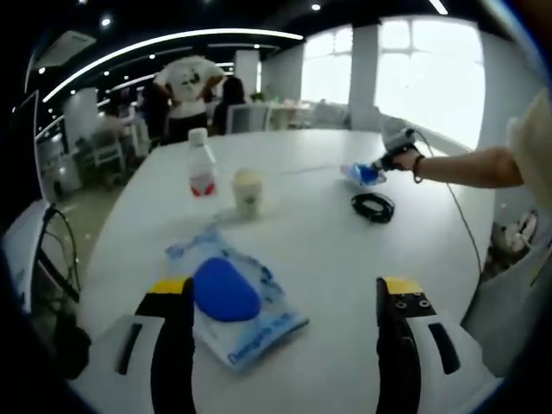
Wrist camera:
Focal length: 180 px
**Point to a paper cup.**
column 247, row 192

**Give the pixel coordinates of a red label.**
column 203, row 185

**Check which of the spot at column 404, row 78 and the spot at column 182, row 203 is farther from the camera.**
The spot at column 404, row 78.

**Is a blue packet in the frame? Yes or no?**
Yes.

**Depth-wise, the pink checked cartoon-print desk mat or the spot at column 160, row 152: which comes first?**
Not in this picture.

